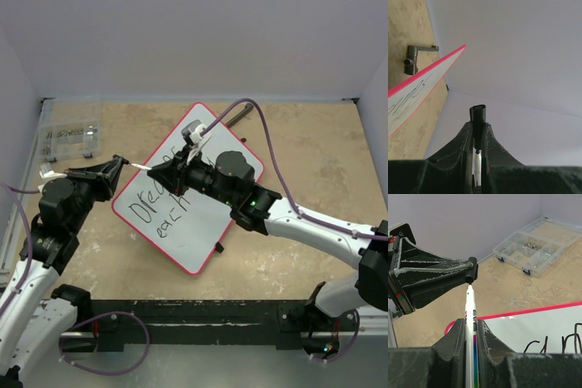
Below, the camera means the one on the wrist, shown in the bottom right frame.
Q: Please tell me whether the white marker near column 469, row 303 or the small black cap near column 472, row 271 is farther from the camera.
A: The small black cap
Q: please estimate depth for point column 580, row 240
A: 60.0 cm
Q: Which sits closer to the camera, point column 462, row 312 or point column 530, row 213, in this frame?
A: Point column 462, row 312
